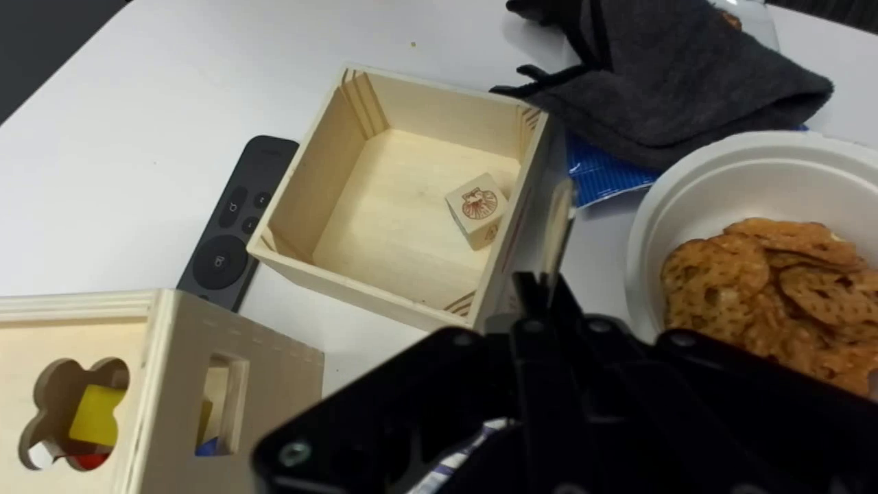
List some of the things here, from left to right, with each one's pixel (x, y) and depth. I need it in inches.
yellow block: [94, 421]; 10.5 in
open wooden box: [201, 382]; 7.4 in
black remote control: [220, 270]; 13.1 in
open wooden box: [360, 216]; 13.2 in
wooden cube: [478, 206]; 11.4 in
blue plastic packet: [597, 175]; 11.5 in
dark gray cloth: [658, 82]; 11.3 in
brown cracker: [693, 259]; 10.5 in
brown cracker: [721, 313]; 9.9 in
brown cracker: [750, 261]; 9.8 in
brown cracker: [763, 338]; 9.5 in
brown cracker: [778, 260]; 9.8 in
white bowl: [797, 176]; 10.2 in
brown cracker: [799, 349]; 9.0 in
brown cracker: [815, 240]; 10.1 in
brown cracker: [832, 298]; 9.3 in
brown cracker: [848, 368]; 9.4 in

